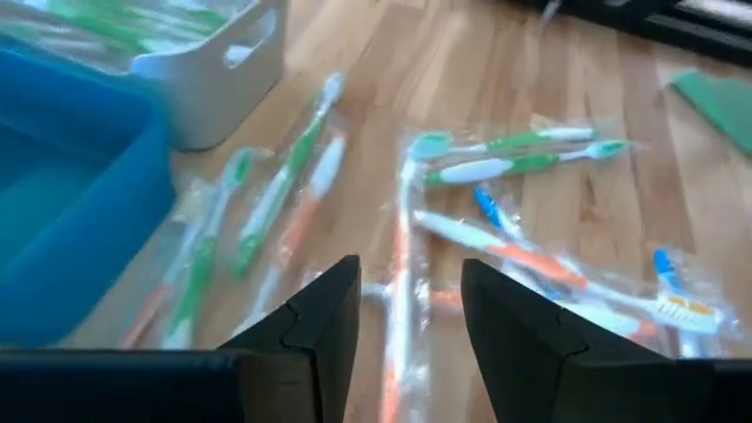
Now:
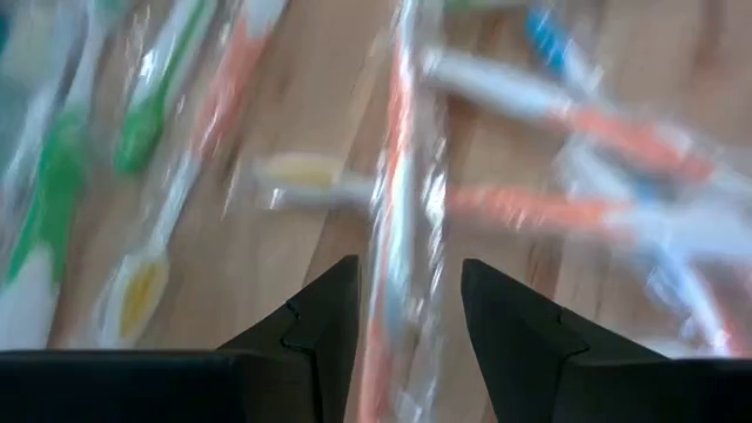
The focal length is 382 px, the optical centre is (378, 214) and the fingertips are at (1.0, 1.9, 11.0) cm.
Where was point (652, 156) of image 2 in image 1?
[553, 275]
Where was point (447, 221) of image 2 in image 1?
[431, 310]
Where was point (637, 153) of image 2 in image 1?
[544, 272]
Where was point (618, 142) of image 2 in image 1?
[532, 266]
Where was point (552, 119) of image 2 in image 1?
[493, 251]
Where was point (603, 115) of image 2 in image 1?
[523, 250]
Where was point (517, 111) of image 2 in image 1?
[471, 246]
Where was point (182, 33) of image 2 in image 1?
[275, 196]
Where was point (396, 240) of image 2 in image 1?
[400, 320]
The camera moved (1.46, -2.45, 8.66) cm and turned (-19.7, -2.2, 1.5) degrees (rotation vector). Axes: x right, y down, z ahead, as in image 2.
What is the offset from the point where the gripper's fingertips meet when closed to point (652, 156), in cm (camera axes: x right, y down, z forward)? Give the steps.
Match in image 1: (553, 275)
Lens distortion: small
Corrected for the turn = (553, 275) rotated by (19.7, 2.2, -1.5) degrees = (572, 137)
Shift in x = 572 − 652 = -80 px
Pixels from centre = 572 − 378 = 194 px
Depth = (focal length × move right − pixels from centre × move ahead) / shift = (382 × 1.46 − 194 × 8.66) / (-80) = (557.72 − 1680.04) / (-80) = -1122.32 / (-80) = 14.0 cm
Right of the camera ≈ 10.2 cm
Down from the camera ≈ -2.1 cm
Offset = (right, down, depth) − fingertips = (10.2, -2.1, 14.0) − (1.0, 1.9, 11.0) = (9.2, -4.0, 3.0) cm
Would the fingertips close on that exact spot? no
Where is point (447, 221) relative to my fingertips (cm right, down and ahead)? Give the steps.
Match in image 1: (431, 310)
Lens distortion: small
Corrected for the turn = (431, 310) rotated by (19.7, 2.2, -1.5) degrees = (445, 175)
Shift in y = 175 − 221 = -46 px
Pixels from centre = 175 − 214 = -39 px
Depth = (focal length × move down − pixels from centre × move ahead) / shift = (382 × (-2.45) − (-39) × 8.66) / (-46) = (-935.9 − (-337.74)) / (-46) = -598.16 / (-46) = 13.0 cm
Right of the camera = (x − centre x) × depth / focal length = (447 − 378) × 13.0 / 382 = 2.3 cm
Down from the camera = (y − centre y) × depth / focal length = (221 − 214) × 13.0 / 382 = 0.2 cm
Offset = (right, down, depth) − fingertips = (2.3, 0.2, 13.0) − (1.0, 1.9, 11.0) = (1.3, -1.7, 2.0) cm
Would the fingertips close on that exact spot? no
